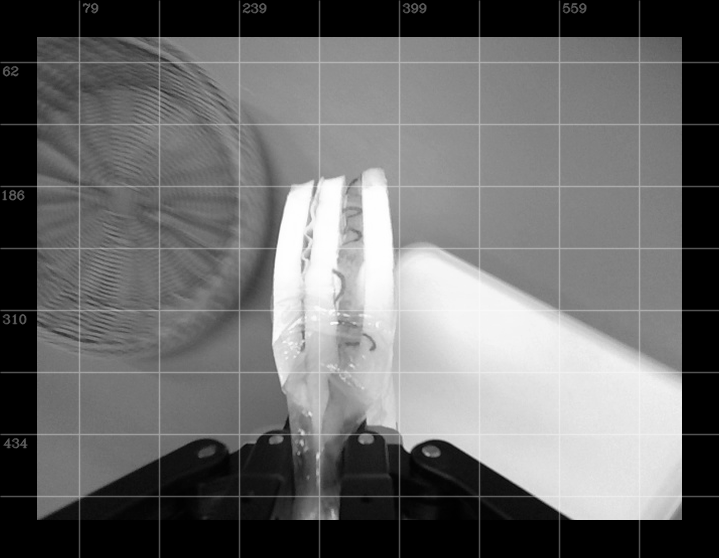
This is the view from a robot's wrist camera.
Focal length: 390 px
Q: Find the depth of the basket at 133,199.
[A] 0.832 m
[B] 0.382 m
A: [B] 0.382 m
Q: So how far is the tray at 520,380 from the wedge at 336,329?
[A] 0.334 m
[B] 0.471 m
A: [A] 0.334 m
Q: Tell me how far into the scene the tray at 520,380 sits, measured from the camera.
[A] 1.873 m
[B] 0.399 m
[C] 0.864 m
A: [B] 0.399 m
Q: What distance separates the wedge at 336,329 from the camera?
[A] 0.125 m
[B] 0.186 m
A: [A] 0.125 m
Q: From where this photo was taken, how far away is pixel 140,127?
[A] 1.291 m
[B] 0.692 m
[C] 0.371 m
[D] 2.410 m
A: [C] 0.371 m
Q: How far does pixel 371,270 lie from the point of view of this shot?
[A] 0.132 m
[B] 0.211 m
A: [A] 0.132 m
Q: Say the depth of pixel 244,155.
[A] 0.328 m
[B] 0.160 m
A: [A] 0.328 m
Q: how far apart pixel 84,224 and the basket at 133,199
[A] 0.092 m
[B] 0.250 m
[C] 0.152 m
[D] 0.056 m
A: [D] 0.056 m
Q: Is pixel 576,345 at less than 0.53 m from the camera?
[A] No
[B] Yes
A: [B] Yes
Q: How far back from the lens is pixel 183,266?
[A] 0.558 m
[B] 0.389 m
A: [B] 0.389 m
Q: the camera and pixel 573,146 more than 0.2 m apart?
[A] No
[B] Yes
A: [B] Yes
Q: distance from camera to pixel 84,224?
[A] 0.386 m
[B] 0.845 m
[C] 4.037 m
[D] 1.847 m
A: [A] 0.386 m
